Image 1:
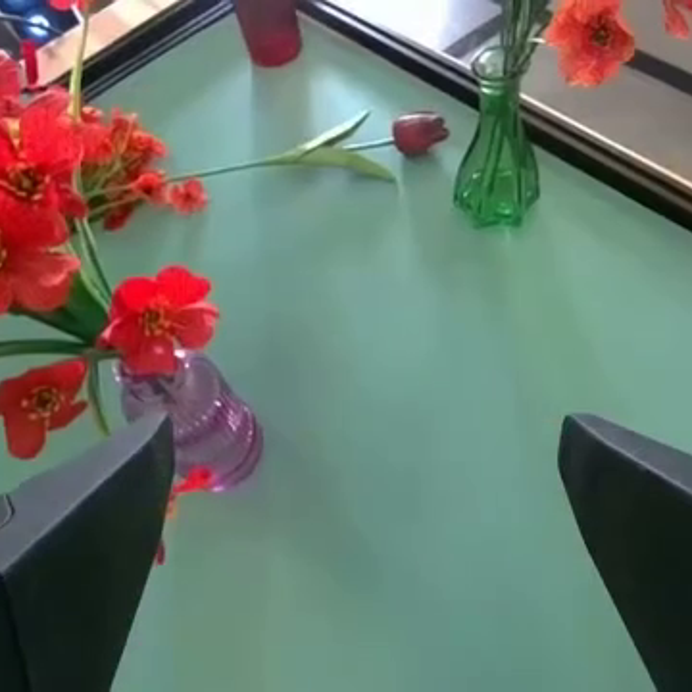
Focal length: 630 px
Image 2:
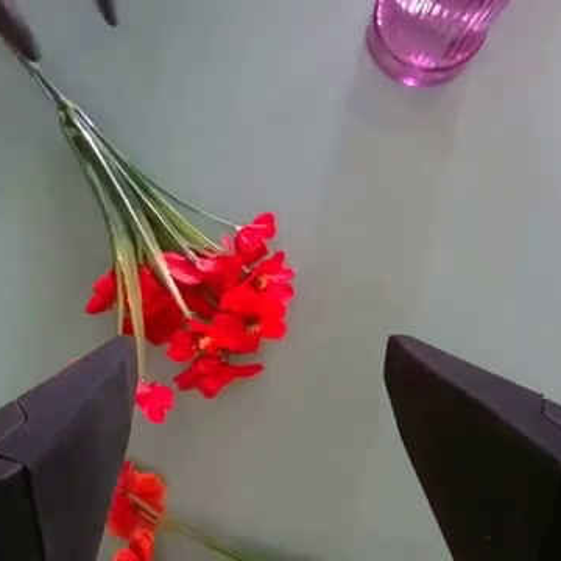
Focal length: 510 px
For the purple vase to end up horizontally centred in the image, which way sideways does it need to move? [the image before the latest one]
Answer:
Right.
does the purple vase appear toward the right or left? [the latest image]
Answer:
Right.
